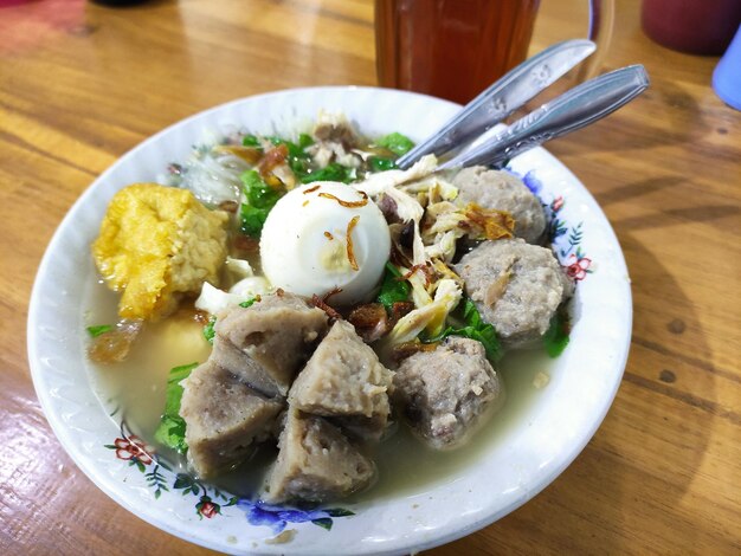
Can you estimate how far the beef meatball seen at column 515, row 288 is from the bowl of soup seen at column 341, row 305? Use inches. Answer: 2.5 inches.
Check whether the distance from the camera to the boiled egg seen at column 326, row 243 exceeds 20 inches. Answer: No.
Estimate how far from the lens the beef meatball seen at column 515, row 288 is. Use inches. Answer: 10.0 inches.
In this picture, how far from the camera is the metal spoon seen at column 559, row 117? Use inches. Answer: 11.0 inches.
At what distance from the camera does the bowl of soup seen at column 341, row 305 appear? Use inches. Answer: 10.8 inches.
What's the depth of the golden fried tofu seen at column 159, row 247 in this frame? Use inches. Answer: 10.9 inches.
